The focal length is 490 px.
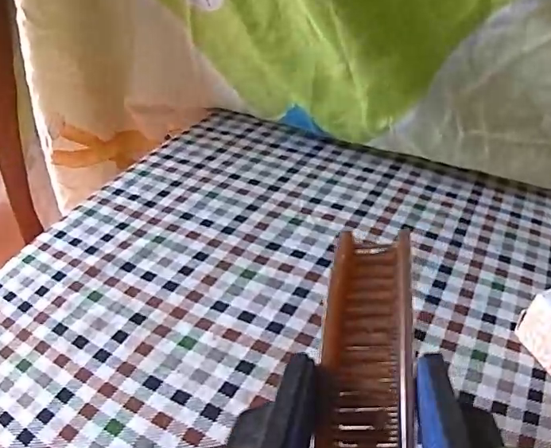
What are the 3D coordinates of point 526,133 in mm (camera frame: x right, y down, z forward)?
(155, -59, 271)

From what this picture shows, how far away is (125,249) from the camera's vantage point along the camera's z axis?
24.8 centimetres

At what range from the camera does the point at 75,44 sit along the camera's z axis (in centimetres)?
35.4

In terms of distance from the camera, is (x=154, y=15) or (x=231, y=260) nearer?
(x=231, y=260)

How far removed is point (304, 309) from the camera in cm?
21.3

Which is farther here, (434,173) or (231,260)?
(434,173)

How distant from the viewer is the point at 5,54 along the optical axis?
0.397 m

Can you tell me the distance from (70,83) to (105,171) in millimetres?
89

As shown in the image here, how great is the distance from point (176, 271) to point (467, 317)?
13.9cm

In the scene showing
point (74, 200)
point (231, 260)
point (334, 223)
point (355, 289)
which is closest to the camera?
point (355, 289)

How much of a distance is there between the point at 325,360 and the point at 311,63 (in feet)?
0.704

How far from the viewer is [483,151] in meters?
0.282

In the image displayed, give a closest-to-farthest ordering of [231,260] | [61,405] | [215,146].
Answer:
[61,405] → [231,260] → [215,146]

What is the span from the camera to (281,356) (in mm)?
192

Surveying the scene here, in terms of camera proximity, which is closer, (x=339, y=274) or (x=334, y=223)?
(x=339, y=274)

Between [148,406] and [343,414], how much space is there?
0.092 metres

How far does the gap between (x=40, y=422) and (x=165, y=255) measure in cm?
10.8

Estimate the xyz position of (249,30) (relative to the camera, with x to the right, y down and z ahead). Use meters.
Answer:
(-0.020, -0.125, 0.299)

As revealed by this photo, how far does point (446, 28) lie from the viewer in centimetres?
25.7

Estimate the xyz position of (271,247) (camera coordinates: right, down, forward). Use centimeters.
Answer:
(-0.2, 1.2, 24.9)

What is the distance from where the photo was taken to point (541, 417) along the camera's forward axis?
16.0cm

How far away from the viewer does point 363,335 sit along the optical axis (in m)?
0.126

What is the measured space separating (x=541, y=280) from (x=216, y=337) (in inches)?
6.53
